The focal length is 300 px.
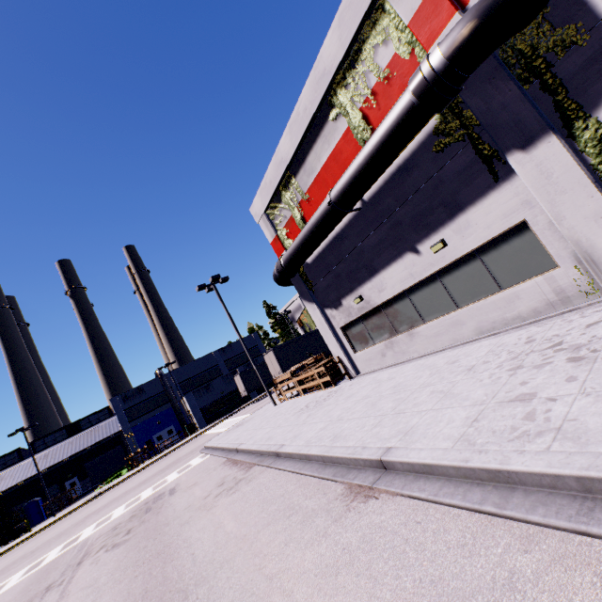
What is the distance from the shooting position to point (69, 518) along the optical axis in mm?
25266

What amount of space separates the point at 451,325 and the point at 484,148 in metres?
5.46

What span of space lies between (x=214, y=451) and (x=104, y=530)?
5540 mm

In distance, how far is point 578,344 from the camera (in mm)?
5250

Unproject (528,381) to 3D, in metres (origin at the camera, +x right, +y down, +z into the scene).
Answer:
(3.74, 1.32, 4.95)

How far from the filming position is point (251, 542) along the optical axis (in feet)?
17.6

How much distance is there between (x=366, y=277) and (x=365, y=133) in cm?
531

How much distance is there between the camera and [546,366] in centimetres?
512

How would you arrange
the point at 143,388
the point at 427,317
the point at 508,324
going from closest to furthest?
1. the point at 508,324
2. the point at 427,317
3. the point at 143,388

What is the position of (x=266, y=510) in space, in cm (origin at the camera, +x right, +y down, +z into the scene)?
(-72, 437, 629)

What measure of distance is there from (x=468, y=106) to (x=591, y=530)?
882cm

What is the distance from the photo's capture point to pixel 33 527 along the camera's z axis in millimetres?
36531

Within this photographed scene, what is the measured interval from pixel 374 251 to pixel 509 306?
489 cm

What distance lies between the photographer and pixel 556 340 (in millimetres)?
5891

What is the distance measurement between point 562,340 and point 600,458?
3758mm

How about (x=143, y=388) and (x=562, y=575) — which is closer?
(x=562, y=575)

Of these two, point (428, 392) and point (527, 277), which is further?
point (527, 277)

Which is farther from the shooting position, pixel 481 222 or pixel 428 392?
pixel 481 222

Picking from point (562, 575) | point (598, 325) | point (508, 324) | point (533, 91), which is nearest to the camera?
point (562, 575)

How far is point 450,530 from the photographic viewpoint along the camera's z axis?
3299mm

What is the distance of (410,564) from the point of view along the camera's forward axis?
124 inches

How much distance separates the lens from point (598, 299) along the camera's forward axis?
7070mm

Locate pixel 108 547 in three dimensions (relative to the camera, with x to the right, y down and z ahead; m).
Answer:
(-6.43, 8.25, 10.06)
